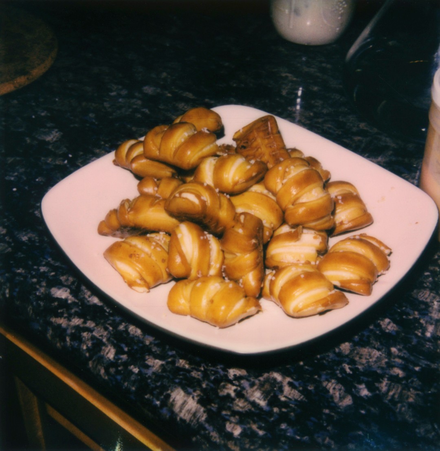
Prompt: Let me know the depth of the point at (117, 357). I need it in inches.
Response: ~19.3 inches

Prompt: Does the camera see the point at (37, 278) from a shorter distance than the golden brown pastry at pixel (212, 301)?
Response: no

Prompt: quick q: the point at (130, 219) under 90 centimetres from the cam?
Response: yes

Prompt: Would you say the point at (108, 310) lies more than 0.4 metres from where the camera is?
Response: yes

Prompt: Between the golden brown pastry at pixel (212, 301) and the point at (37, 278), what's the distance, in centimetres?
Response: ~17.0 centimetres

